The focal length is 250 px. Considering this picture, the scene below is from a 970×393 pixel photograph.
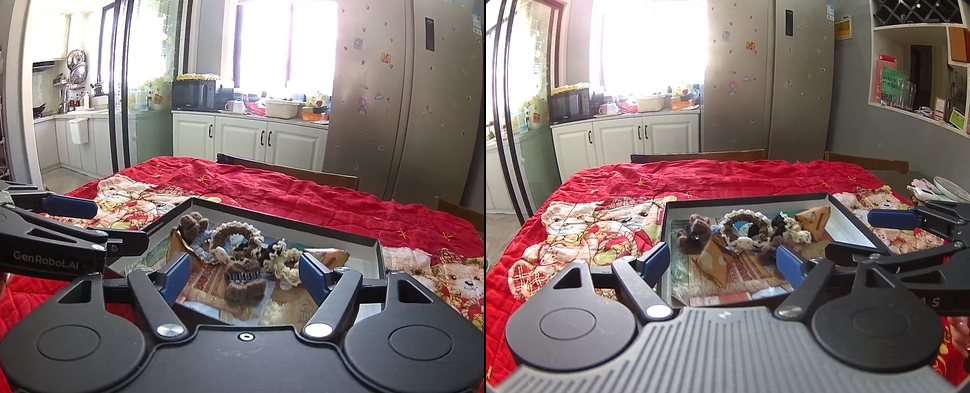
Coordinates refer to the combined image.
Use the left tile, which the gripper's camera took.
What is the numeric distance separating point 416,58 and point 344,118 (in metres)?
0.568

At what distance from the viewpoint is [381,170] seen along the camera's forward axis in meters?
1.254

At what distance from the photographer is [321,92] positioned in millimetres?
1807

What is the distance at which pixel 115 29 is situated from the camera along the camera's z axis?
1.385m

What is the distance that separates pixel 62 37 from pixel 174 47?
233.9cm

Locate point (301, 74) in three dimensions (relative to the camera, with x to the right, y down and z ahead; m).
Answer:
(0.524, -1.072, 1.998)

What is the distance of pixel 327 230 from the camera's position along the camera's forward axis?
1.190 feet

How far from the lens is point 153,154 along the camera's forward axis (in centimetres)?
222.9

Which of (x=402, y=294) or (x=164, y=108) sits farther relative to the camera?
(x=164, y=108)

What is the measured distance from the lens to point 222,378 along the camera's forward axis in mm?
41

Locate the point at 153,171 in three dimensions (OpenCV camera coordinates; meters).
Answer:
(-0.244, -0.070, 0.667)

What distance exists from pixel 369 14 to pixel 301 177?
3.568ft

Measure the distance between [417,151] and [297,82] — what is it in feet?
4.216

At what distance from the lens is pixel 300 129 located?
5.702ft

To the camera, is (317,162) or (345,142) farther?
(317,162)

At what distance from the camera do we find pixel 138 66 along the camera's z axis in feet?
5.901

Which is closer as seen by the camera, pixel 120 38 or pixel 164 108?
pixel 120 38
